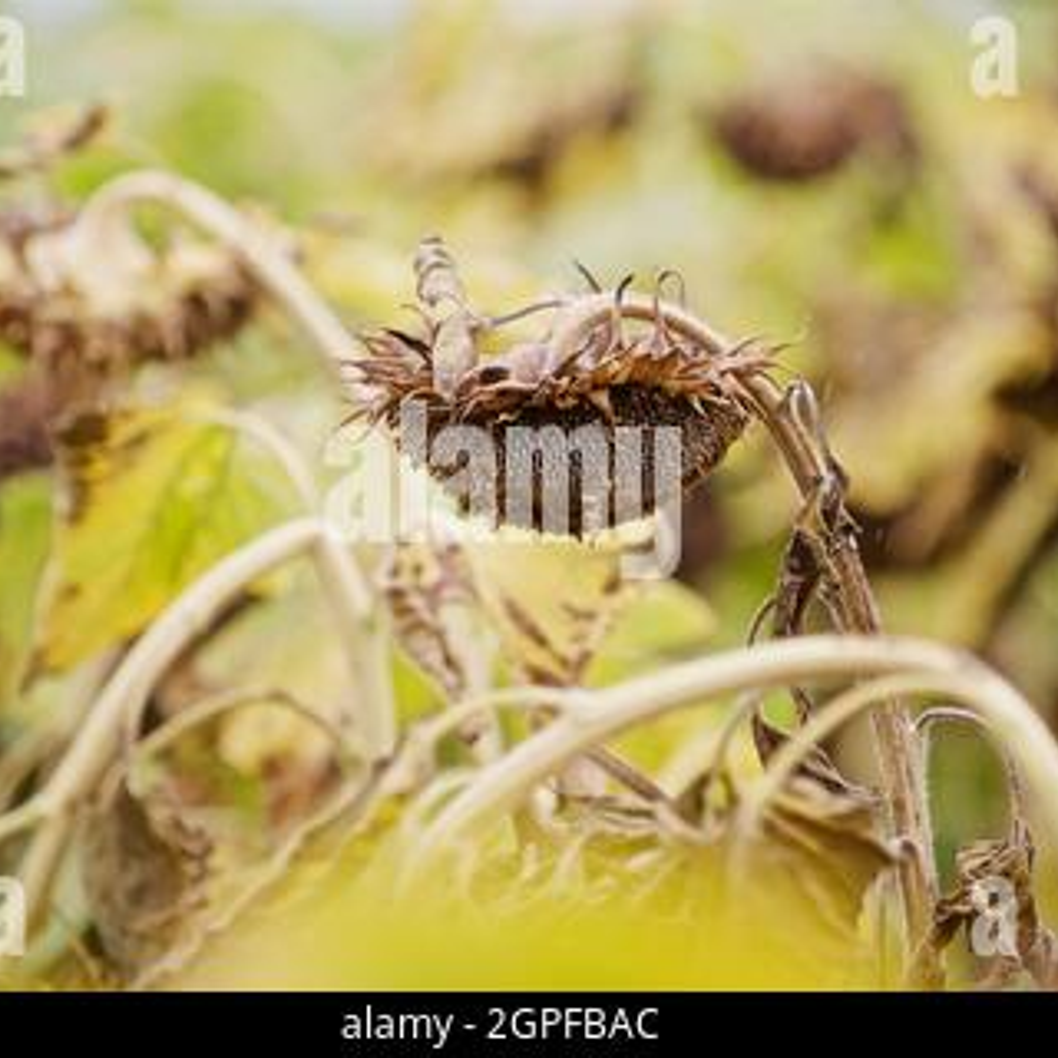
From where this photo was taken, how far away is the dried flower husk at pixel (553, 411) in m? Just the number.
1.4

